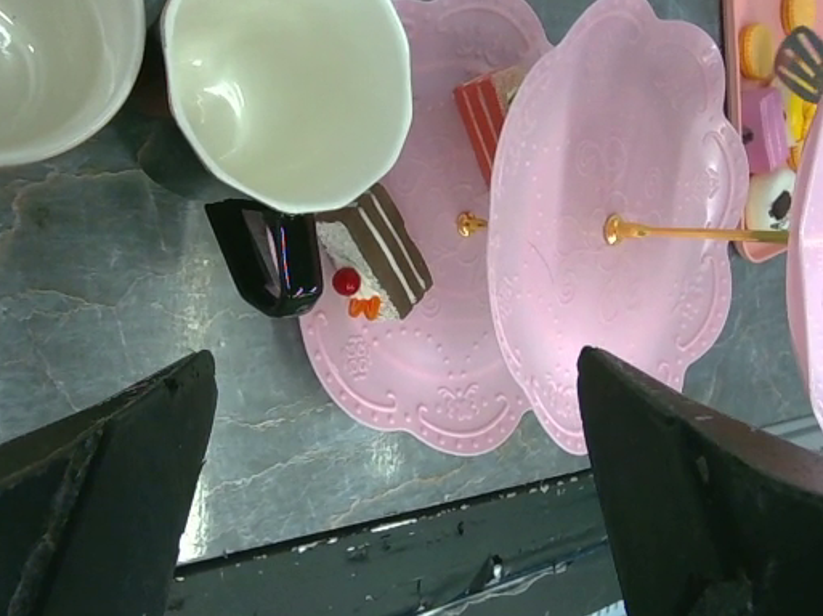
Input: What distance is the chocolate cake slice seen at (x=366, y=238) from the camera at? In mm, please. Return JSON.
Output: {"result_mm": 308}
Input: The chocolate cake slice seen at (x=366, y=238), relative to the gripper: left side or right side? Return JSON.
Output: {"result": "left"}
